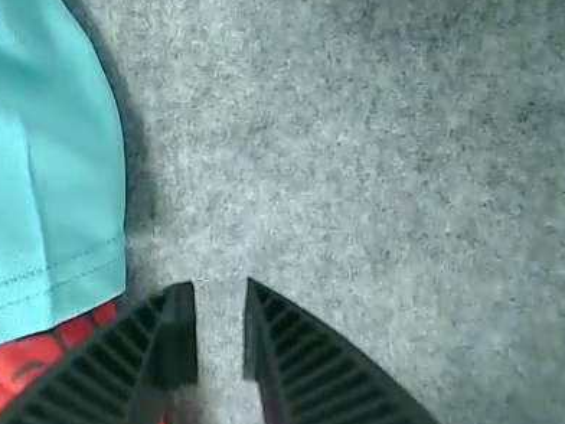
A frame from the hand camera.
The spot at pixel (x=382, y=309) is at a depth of 0.250 m.
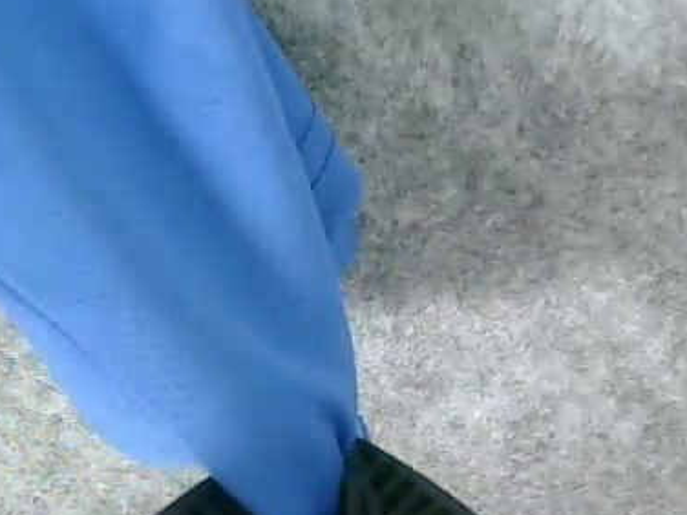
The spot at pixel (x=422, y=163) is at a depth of 0.193 m.
